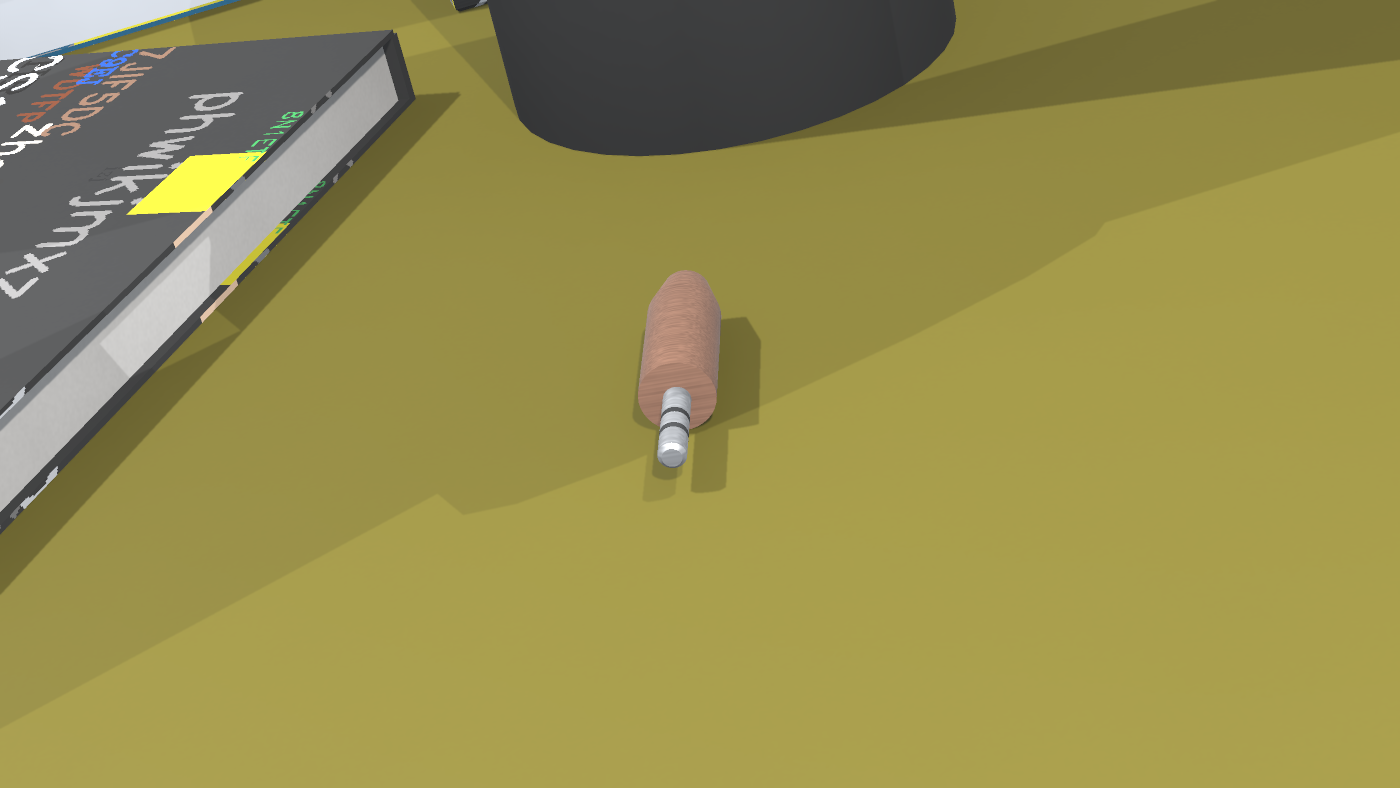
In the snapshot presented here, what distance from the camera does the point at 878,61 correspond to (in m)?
0.351

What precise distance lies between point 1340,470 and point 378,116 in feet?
0.651

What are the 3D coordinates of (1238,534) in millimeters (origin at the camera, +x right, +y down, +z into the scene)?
(56, 15, 236)

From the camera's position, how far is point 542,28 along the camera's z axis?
350mm

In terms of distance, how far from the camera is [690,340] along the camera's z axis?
0.912 feet

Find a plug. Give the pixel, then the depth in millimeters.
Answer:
(680, 362), 273 millimeters

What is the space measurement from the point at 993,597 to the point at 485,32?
21.4 cm

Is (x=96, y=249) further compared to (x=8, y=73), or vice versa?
(x=8, y=73)

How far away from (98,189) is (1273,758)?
21.6 cm

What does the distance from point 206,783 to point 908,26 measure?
176 mm

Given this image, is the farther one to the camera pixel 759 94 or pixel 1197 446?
pixel 759 94

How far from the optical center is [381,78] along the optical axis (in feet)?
1.272

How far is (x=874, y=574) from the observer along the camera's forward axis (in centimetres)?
24.3

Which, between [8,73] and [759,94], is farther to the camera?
[8,73]

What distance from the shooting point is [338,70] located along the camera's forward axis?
0.375 m

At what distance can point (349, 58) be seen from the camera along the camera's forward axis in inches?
14.93

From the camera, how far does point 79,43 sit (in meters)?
0.458

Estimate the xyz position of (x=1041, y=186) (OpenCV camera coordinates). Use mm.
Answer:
(48, -29, 315)
